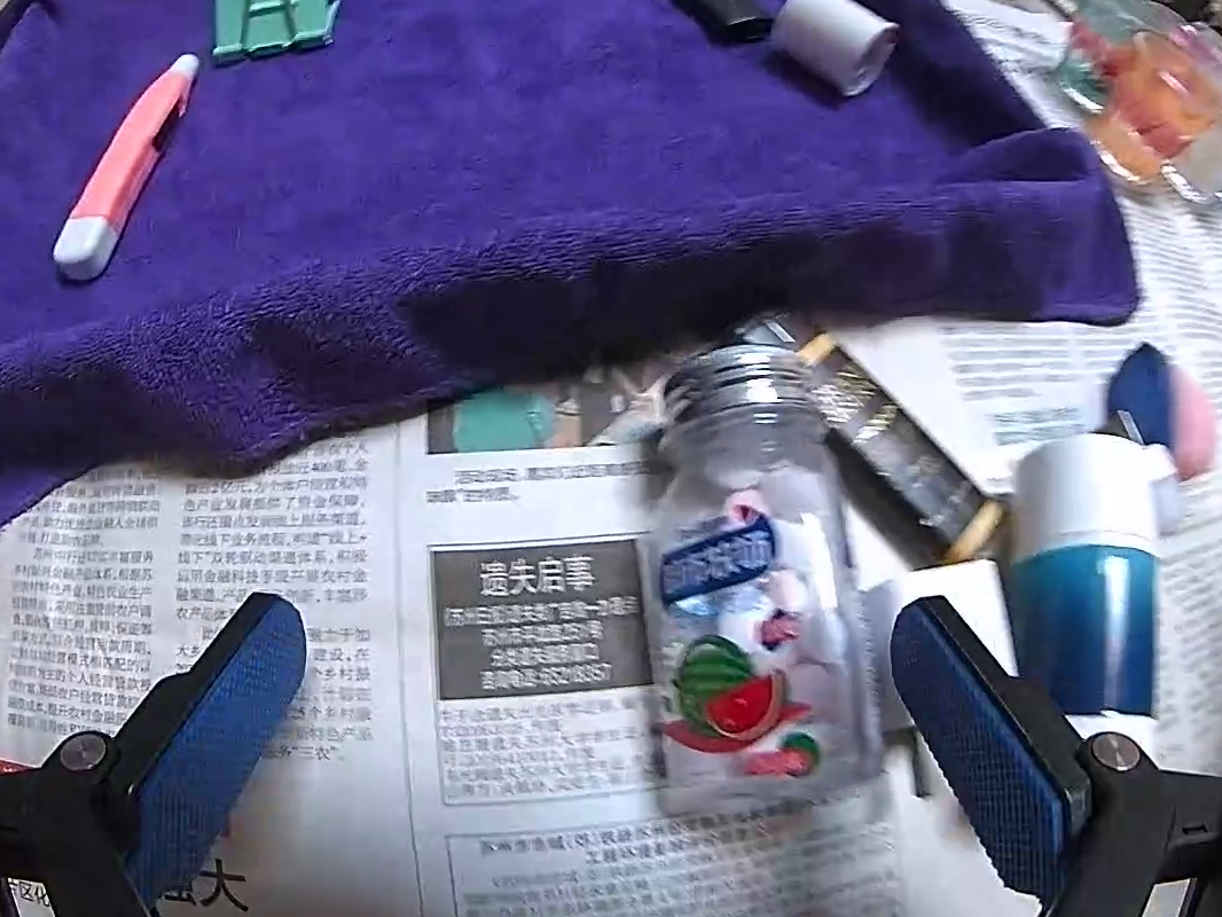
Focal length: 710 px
Query: closer one? the watermelon label near (760, 579) / the white roll near (835, 40)
Result: The watermelon label
Query: How far are the green binder clip near (273, 12) and the purple towel near (496, 155) from each other?
Result: 10.4 cm
Query: Does a 1.6 cm opening suffice to grasp the watermelon label near (760, 579) across its width?
Result: No
